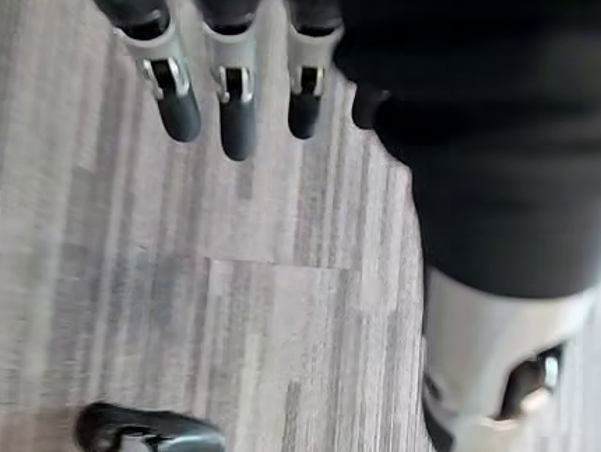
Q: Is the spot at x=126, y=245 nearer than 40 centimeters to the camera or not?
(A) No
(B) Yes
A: (A)
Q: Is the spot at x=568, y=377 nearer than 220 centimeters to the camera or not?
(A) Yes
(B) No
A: (A)
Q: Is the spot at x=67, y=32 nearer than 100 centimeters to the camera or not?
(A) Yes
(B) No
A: (A)
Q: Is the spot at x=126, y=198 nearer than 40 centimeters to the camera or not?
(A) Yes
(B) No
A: (B)
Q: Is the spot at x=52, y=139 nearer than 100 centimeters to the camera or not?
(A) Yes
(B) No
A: (A)
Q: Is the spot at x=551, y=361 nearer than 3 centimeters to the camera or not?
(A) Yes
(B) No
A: (B)
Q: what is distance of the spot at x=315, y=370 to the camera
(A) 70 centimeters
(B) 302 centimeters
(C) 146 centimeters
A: (A)
